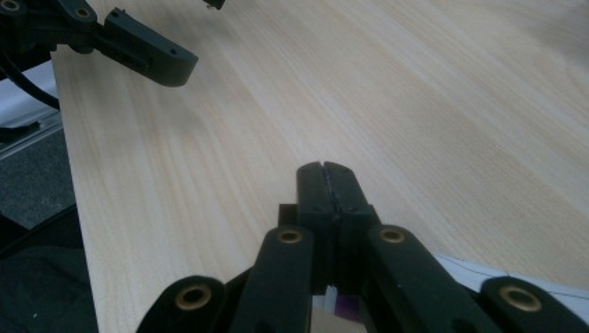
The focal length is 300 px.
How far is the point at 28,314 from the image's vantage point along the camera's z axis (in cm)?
23.6

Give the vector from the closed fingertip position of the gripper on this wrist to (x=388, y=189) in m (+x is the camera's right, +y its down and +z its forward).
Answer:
(0.034, 0.004, 0.026)

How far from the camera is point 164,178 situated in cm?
16.1

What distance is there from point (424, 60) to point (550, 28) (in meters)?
0.071

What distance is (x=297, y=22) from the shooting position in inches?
8.03

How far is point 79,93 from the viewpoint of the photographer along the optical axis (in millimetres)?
204

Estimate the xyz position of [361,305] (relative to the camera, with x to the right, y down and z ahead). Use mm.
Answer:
(17, 36, 77)

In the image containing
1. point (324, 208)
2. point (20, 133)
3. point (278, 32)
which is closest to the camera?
point (324, 208)

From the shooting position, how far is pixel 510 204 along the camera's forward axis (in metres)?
0.126

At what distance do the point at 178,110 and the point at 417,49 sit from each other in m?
0.147

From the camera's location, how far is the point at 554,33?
0.165 m

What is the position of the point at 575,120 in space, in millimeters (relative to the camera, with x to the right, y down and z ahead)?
(131, -21, 139)

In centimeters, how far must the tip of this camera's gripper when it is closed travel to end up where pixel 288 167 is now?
4.2

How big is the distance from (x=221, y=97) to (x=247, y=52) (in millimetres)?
40

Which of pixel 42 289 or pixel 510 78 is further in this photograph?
pixel 42 289

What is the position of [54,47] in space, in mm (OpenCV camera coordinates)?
(-106, -52, 133)

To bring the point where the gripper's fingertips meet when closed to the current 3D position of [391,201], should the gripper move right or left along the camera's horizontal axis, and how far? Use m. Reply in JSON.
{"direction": "right", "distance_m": 0.035}

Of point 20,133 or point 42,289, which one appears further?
point 20,133

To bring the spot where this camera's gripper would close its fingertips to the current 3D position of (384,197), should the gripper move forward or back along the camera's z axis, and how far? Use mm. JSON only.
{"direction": "forward", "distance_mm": 24}

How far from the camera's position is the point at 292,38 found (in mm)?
197

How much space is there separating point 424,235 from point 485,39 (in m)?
0.124

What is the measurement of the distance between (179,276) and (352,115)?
4.52 inches

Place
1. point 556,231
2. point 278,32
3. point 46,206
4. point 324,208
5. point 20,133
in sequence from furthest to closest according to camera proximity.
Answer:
point 20,133, point 46,206, point 278,32, point 556,231, point 324,208

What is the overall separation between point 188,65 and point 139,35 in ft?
0.078

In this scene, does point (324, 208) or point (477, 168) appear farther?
point (477, 168)

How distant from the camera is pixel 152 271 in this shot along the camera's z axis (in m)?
0.137

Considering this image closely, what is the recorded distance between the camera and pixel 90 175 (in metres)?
0.169
